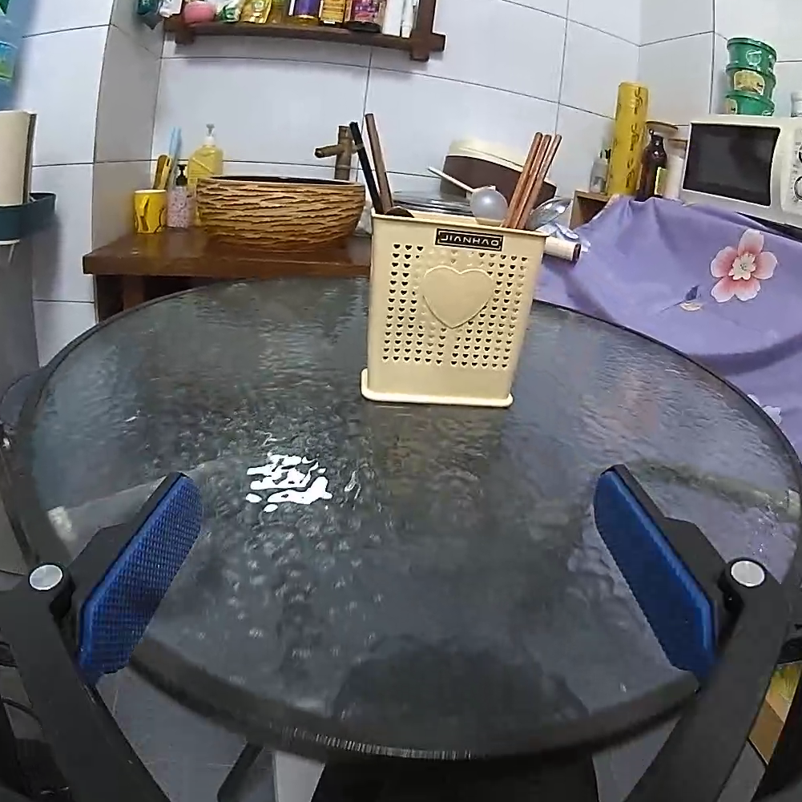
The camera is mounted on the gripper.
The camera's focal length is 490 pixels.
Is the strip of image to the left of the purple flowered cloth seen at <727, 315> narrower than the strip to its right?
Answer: No.
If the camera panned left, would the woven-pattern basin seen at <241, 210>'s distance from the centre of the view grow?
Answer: No.
